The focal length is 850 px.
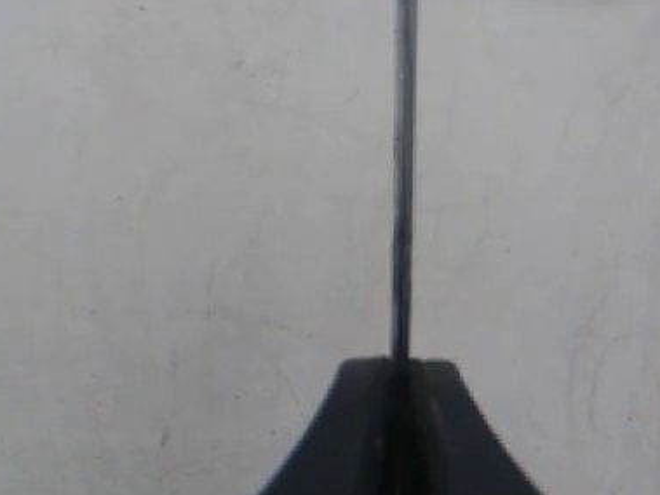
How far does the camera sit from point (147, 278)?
22.7 centimetres

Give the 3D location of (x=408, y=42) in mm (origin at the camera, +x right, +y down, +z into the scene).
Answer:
(20, -52, 215)

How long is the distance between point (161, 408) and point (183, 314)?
2.6 cm

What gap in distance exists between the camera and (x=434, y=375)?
0.359 feet

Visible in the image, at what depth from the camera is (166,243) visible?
22.5cm

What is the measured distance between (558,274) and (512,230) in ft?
0.06

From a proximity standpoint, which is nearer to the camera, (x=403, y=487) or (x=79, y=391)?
(x=403, y=487)

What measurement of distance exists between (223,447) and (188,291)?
4.4 cm

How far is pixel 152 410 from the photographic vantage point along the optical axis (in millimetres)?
235

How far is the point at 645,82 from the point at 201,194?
0.12 meters

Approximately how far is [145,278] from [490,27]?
110 mm

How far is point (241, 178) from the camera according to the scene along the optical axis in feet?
0.73

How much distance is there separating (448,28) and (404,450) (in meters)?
0.14

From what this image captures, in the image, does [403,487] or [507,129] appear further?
[507,129]

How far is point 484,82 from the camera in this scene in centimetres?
21.8

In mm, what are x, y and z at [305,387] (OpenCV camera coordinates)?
(-6, 38, 235)

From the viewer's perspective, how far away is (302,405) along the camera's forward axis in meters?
0.24

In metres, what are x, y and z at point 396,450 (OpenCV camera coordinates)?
(0.008, 0.024, 0.104)

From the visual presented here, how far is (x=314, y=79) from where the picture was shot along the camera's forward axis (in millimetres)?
217

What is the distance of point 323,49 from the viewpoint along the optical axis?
0.21 metres

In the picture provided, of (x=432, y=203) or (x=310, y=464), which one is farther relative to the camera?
(x=432, y=203)
